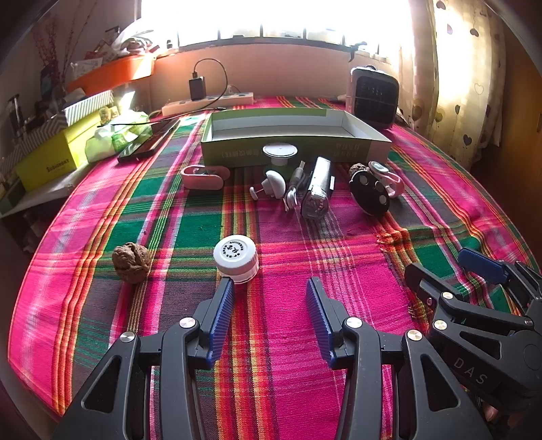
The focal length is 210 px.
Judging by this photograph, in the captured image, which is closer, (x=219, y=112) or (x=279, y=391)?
(x=279, y=391)

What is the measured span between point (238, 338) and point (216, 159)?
18.0 centimetres

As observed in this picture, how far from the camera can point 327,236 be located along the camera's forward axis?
6.26 inches

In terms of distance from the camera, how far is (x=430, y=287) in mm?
100

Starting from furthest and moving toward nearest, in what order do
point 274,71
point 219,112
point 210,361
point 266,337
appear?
point 274,71
point 219,112
point 266,337
point 210,361

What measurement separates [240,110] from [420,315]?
0.36 meters

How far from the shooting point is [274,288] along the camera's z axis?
0.418 ft

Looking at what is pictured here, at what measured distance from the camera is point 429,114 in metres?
0.42

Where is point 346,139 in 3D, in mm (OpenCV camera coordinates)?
(89, -107, 219)

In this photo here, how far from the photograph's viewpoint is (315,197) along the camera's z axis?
0.16 metres

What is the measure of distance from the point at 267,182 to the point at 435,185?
0.806 ft

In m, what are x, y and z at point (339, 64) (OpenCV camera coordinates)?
(0.235, -0.562, 0.515)

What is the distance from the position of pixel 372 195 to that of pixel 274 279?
11.8 cm

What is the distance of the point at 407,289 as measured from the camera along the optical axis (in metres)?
0.12

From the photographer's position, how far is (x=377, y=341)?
0.207ft

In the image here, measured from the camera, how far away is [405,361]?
0.05 meters

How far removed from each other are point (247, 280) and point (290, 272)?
29mm

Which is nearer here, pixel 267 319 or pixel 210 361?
pixel 210 361

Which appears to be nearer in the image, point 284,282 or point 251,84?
point 284,282

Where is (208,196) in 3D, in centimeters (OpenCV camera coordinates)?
(-6.1, -3.2, 19.4)

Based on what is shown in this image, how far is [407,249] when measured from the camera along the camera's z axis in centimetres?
14.9

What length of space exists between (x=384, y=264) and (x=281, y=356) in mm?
99

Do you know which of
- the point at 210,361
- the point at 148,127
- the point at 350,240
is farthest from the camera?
the point at 148,127
